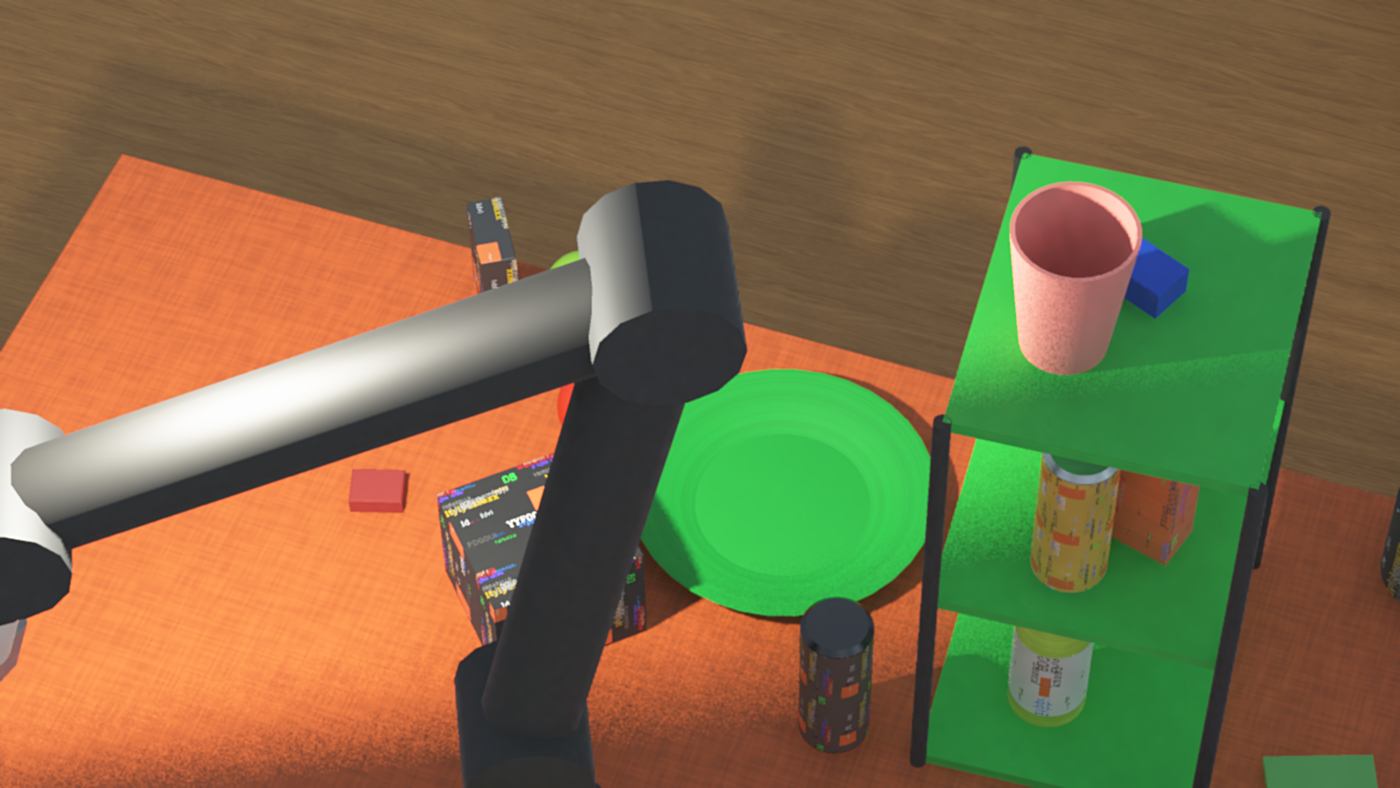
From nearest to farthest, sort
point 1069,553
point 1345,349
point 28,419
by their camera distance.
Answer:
point 28,419 < point 1069,553 < point 1345,349

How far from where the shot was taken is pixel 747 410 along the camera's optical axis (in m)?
2.771

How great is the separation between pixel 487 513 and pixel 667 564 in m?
0.153

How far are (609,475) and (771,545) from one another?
0.576 meters

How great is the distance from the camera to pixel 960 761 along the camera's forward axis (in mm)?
2571

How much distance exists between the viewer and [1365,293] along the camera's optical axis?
3985 mm

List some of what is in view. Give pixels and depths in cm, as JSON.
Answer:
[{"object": "block", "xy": [377, 490], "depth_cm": 272.1}, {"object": "can", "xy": [1073, 523], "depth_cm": 235.1}]

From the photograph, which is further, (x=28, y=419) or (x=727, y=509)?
(x=727, y=509)

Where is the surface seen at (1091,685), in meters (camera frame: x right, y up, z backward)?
(0.291, -0.217, -2.610)

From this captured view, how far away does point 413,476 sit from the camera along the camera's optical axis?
274.9cm

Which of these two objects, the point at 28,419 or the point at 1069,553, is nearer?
the point at 28,419

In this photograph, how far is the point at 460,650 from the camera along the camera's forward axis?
2647 mm

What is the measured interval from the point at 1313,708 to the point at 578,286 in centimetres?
82.8

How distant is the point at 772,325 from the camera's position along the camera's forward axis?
3965 millimetres

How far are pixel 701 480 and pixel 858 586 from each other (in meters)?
0.164

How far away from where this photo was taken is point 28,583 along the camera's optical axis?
7.057ft

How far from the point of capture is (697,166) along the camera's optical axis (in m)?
4.114

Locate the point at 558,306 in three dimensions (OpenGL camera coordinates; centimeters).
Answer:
(-8.2, 5.1, -204.1)
